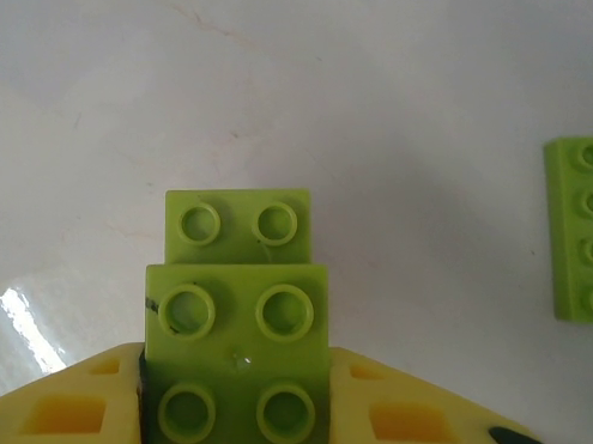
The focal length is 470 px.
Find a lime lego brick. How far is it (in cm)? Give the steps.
Position in the image: (236, 345)
Endpoints: (145, 359), (328, 359)
Size in pixels = 328 - 145 = 183 px
Real size ≈ 3.1 cm
Distance = focal length * real size / size in pixels = 470 * 3.1 / 183 = 8.0 cm
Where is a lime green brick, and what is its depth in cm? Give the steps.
Position in the image: (580, 163)
Endpoints: (580, 138), (580, 321)
Size in pixels = 321 - 138 = 183 px
Real size ≈ 6.2 cm
Distance = focal length * real size / size in pixels = 470 * 6.2 / 183 = 15.9 cm
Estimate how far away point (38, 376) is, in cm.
18.0
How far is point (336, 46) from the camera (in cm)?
18.3
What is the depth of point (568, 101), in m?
0.172
